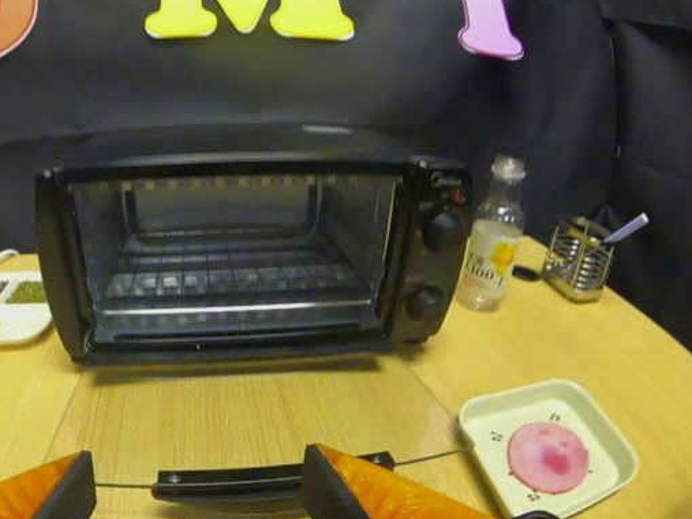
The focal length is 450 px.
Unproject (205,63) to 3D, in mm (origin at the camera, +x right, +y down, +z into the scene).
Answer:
(-168, -306, 519)

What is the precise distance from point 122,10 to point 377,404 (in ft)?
1.989

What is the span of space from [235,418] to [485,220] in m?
0.321

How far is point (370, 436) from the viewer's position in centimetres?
28.3

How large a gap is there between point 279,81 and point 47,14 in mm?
347

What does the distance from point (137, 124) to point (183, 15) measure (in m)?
0.194

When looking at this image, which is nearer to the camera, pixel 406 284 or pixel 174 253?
pixel 406 284

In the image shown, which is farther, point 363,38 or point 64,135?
point 363,38

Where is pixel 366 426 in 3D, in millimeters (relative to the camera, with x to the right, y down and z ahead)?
(21, 132, 292)

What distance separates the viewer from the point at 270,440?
265 mm

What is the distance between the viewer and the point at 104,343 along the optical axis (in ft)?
0.926

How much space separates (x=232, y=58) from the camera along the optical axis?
20.94 inches

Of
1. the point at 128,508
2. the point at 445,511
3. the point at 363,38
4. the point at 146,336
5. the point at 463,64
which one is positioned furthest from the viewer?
the point at 463,64

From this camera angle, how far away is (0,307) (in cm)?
30.9

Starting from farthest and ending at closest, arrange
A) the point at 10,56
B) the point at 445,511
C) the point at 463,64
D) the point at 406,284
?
the point at 463,64
the point at 10,56
the point at 406,284
the point at 445,511

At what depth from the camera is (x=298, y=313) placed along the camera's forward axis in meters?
0.351

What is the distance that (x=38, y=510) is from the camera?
0.077m

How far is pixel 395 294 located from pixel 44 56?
1.774 feet

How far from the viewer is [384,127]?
65.1 centimetres

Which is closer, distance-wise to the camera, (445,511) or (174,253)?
(445,511)

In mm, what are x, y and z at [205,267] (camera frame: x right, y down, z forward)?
(-130, 9, 394)

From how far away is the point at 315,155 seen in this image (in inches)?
11.29

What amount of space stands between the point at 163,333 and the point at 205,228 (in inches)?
7.58
